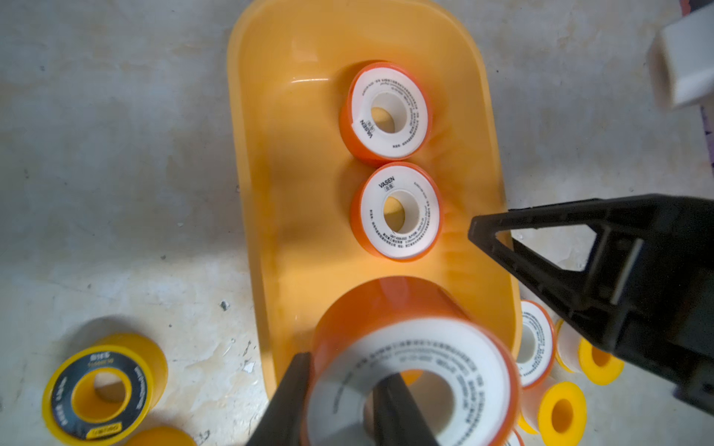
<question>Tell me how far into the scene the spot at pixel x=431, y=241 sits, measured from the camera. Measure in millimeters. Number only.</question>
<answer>192</answer>
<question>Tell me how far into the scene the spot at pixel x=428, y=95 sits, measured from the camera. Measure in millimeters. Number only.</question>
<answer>202</answer>
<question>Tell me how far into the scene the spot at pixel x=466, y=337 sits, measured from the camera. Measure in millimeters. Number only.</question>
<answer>72</answer>
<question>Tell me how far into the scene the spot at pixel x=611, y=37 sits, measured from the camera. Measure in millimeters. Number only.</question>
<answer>308</answer>
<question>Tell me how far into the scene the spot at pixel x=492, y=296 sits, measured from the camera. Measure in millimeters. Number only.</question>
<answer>178</answer>
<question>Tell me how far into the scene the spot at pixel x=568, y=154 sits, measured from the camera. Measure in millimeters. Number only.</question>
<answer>276</answer>
